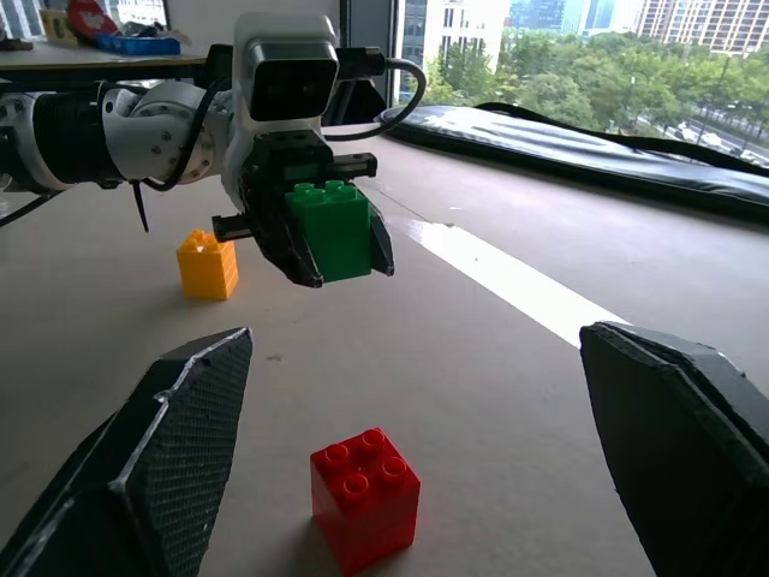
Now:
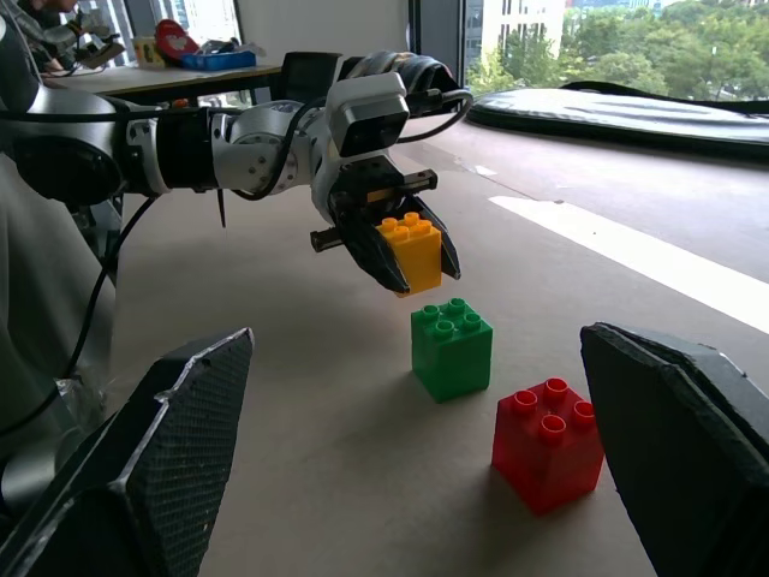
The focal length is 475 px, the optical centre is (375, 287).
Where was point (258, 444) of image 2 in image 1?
hidden
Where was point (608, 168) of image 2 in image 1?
[505, 192]
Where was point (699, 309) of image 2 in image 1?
[552, 345]
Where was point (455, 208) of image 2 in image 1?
hidden
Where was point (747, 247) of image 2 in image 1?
[611, 280]
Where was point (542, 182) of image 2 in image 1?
[438, 202]
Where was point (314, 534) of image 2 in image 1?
out of view
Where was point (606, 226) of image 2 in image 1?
[487, 253]
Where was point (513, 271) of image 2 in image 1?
[384, 297]
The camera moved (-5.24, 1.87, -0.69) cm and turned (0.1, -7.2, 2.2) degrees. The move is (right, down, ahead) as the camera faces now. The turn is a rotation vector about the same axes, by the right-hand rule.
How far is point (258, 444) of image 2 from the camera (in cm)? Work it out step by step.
In image 1: hidden, so can't triangulate
Depth ≈ 22.2 cm
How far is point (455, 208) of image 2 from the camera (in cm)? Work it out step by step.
In image 1: hidden, so can't triangulate
Depth ≈ 46.0 cm
